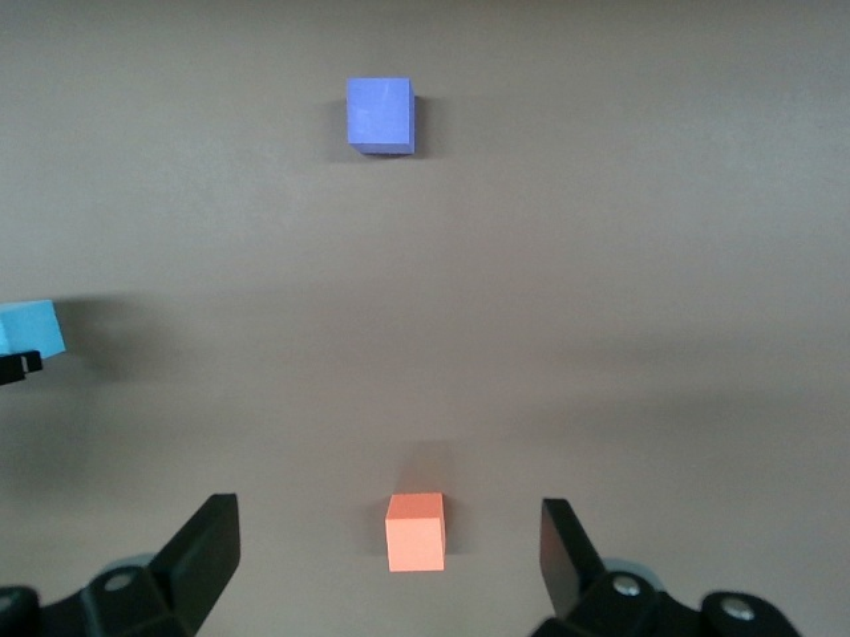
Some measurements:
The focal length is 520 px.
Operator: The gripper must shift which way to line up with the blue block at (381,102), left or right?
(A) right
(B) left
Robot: (B)
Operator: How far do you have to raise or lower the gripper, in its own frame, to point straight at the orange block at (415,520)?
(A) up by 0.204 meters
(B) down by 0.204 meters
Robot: (B)
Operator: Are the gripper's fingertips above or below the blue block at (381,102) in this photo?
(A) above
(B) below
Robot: (B)
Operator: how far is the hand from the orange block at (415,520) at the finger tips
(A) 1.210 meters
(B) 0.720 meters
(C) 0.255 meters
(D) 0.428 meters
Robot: (D)
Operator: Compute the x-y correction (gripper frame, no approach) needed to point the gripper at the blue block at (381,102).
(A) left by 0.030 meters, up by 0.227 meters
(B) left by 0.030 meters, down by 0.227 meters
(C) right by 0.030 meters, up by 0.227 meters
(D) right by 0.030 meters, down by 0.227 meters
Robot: (A)
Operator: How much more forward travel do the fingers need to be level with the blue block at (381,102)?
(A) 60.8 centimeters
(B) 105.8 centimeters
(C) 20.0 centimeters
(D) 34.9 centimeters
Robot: (D)
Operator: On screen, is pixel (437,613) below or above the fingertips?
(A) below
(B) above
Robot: (A)
